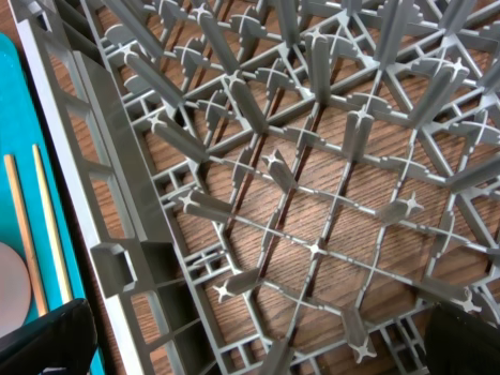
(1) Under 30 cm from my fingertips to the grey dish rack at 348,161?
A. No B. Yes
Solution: B
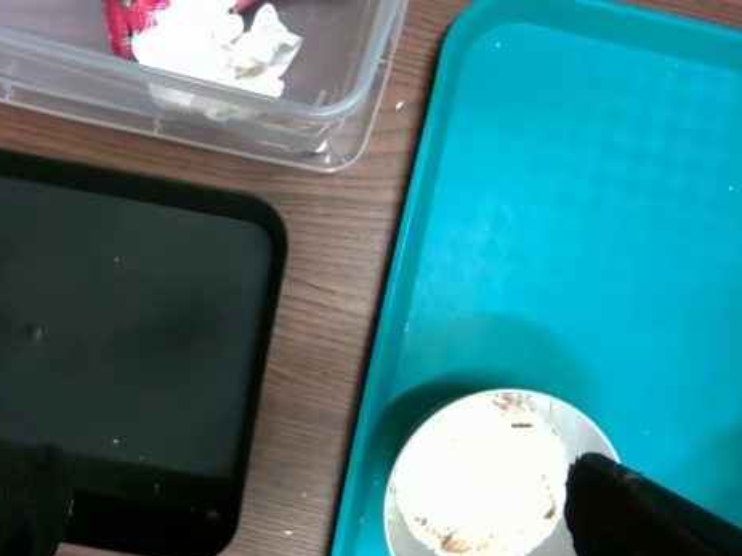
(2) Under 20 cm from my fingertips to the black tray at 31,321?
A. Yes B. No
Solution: B
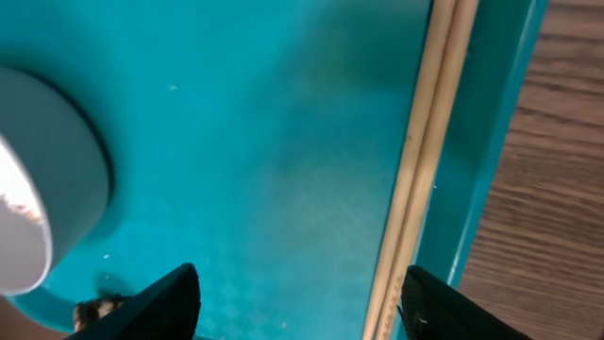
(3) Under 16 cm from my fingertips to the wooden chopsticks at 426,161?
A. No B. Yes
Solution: B
